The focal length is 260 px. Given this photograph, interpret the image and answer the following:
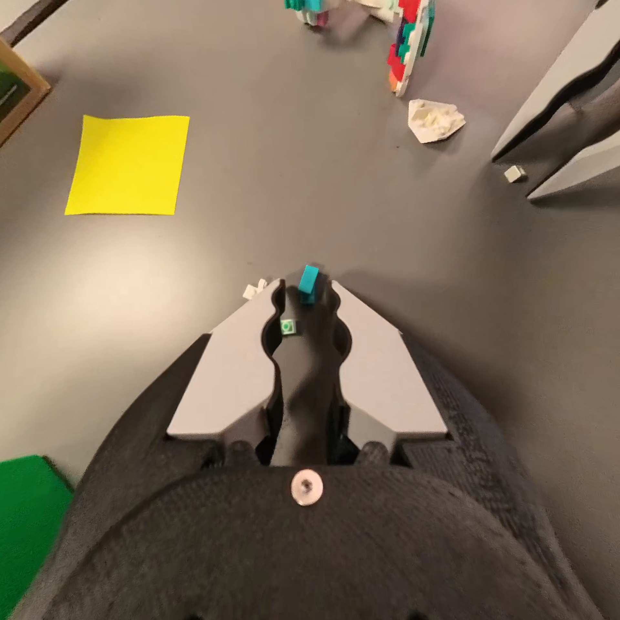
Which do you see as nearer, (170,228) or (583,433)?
(583,433)

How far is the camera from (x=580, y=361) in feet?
0.448

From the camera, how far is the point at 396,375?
3.12 inches

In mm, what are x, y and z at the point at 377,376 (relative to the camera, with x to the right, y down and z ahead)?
(20, 20, 79)

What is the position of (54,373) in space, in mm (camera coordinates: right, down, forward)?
(-153, 38, 156)

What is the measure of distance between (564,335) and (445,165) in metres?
0.120

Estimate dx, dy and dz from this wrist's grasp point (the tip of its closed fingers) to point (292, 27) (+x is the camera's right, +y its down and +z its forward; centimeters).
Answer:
(-1.4, -19.8, 4.4)

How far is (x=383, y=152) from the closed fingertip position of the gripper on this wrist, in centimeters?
10.2

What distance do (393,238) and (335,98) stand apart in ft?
0.365

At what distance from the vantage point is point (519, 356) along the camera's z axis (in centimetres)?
14.0

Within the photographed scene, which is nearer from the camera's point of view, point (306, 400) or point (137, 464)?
point (137, 464)

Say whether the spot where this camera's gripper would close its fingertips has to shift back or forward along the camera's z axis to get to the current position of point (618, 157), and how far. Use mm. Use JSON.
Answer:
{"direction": "back", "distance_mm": 29}

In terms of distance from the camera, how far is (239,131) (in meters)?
0.182

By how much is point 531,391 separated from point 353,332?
4.43 inches

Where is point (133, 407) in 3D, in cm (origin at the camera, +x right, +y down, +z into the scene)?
(-4.8, 2.6, 7.0)

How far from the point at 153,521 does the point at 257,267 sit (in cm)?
13.2

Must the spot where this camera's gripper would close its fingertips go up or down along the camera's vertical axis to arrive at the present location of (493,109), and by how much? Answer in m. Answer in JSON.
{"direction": "up", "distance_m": 0.116}

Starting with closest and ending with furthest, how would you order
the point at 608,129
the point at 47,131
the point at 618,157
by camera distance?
the point at 618,157, the point at 608,129, the point at 47,131

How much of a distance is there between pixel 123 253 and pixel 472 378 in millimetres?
223

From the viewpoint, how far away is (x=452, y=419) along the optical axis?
6.7cm

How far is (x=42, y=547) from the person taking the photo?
0.111 m

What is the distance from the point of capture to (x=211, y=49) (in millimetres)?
198

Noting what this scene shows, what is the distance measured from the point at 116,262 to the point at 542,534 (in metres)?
0.219

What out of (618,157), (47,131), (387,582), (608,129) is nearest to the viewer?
(387,582)

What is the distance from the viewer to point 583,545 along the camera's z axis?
0.396 ft

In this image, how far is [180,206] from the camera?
6.82 inches

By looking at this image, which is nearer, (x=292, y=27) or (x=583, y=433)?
(x=583, y=433)
